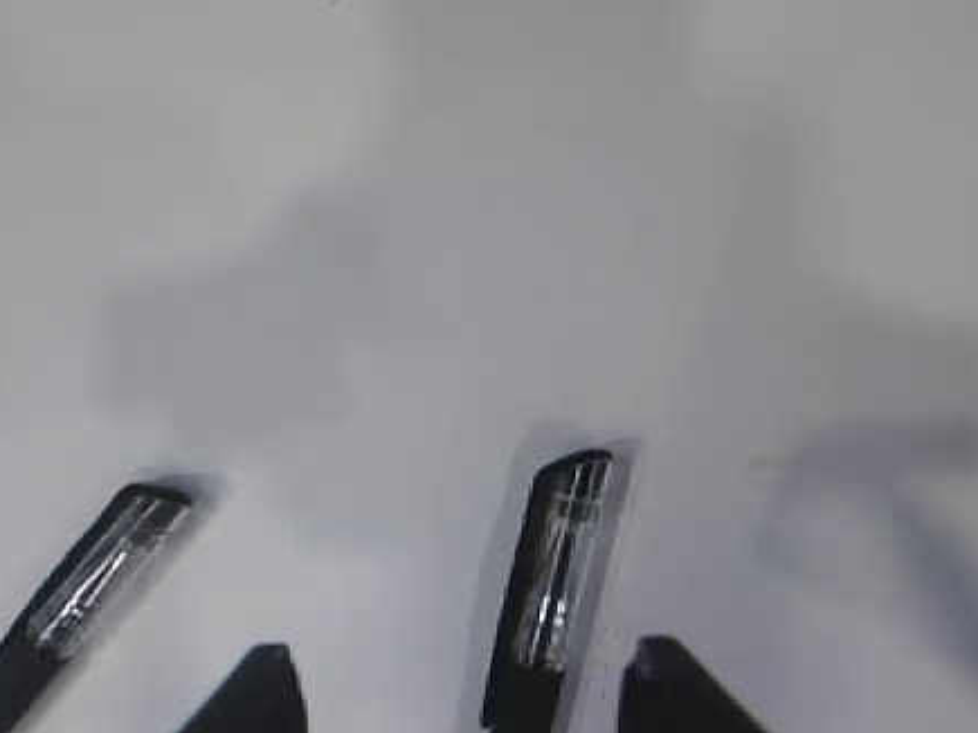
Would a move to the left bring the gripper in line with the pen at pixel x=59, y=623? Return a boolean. True
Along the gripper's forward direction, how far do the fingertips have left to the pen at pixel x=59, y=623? 7.4 centimeters
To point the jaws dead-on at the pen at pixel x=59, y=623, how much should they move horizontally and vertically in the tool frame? 7.1 centimeters to the left, 4.2 centimeters down
